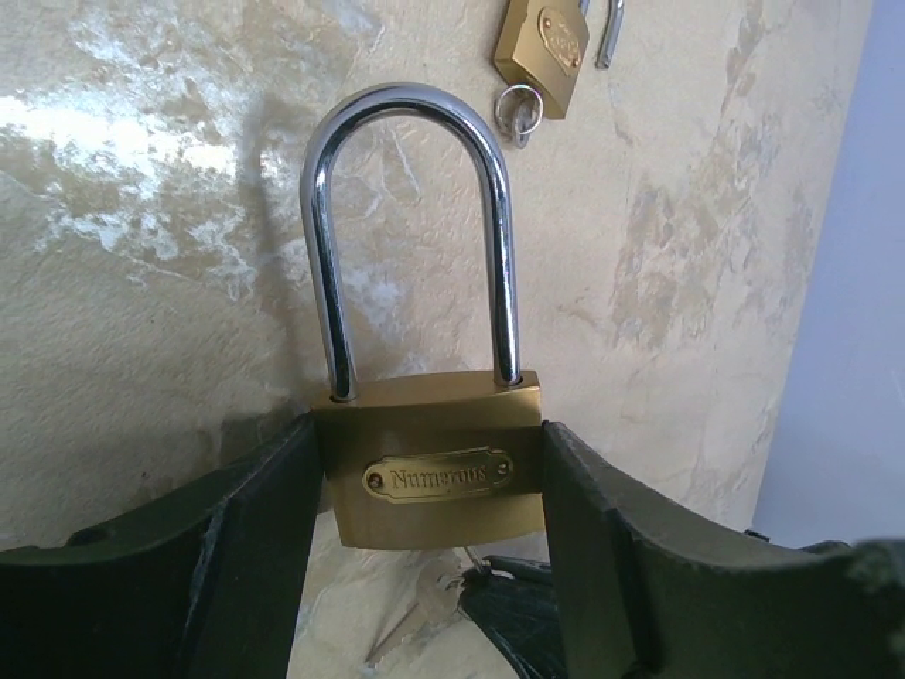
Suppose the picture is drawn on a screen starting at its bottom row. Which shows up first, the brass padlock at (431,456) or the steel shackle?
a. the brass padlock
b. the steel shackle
a
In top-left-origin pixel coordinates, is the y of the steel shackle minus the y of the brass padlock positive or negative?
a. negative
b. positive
a
